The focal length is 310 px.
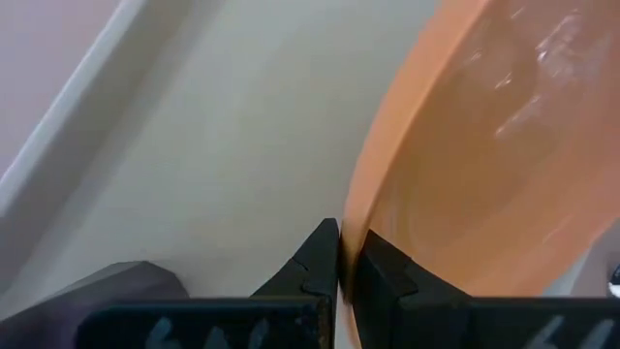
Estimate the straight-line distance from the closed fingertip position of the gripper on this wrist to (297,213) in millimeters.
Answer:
84

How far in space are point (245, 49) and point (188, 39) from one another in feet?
0.10

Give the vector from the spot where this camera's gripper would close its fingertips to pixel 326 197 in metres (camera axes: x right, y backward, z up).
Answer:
(-0.001, -0.086, 0.007)

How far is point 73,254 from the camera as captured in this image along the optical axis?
0.535 feet

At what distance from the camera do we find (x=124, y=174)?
0.17 metres

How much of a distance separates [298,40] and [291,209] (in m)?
0.10

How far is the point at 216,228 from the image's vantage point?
18.2 cm

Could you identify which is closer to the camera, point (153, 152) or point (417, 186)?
point (417, 186)

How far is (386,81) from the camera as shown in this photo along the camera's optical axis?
0.21 meters

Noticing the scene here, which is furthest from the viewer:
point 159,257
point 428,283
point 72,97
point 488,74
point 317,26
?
point 317,26

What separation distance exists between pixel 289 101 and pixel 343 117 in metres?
0.04

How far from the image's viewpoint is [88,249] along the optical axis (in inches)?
6.50

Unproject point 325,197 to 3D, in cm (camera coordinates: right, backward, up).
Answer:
(0.8, -19.6, -1.2)

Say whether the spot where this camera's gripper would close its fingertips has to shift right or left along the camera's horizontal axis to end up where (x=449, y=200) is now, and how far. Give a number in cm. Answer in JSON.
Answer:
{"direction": "right", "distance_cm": 4.4}

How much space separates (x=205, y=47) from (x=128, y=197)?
9.5 cm

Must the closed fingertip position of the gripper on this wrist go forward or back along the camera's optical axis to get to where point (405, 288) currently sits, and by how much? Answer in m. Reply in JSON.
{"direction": "back", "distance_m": 0.049}

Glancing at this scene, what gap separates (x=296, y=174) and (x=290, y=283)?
0.434 feet

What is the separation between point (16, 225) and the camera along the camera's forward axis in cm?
14.8

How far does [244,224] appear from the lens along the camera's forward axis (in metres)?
0.18

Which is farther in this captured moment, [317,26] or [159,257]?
[317,26]

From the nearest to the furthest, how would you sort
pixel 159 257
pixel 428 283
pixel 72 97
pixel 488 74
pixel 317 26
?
pixel 428 283, pixel 488 74, pixel 72 97, pixel 159 257, pixel 317 26

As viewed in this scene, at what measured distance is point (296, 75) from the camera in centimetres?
19.3

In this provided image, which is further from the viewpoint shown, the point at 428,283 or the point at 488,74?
the point at 488,74

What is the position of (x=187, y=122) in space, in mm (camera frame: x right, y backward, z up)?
(-72, -178, 31)

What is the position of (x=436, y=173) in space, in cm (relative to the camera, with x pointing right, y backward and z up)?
(4.5, -11.5, 0.2)

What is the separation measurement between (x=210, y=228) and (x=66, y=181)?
2.99 inches

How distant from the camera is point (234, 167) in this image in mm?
185
